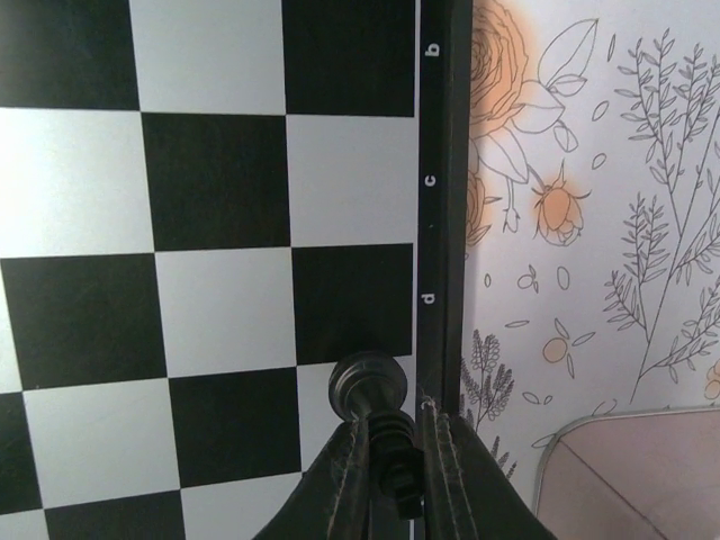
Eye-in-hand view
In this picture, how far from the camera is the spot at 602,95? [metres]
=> 0.146
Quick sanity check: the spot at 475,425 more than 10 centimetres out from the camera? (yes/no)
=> yes
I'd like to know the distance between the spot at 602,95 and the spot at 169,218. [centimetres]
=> 13.1
